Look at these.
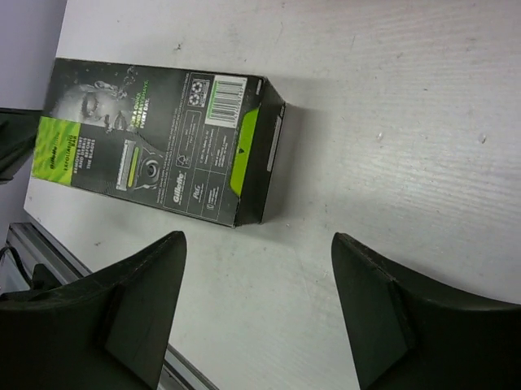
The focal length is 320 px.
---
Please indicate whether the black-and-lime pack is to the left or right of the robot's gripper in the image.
left
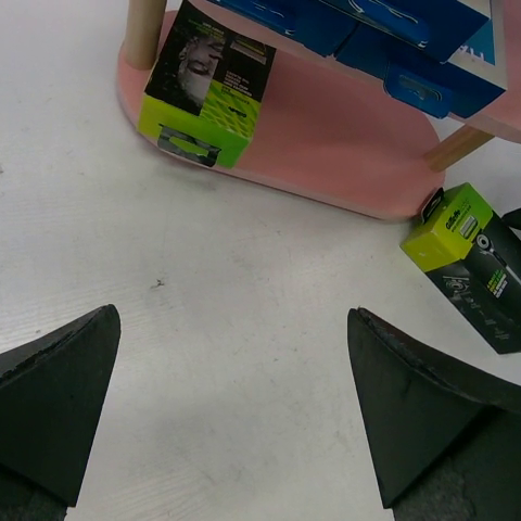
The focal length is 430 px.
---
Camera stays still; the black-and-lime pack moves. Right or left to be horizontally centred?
left
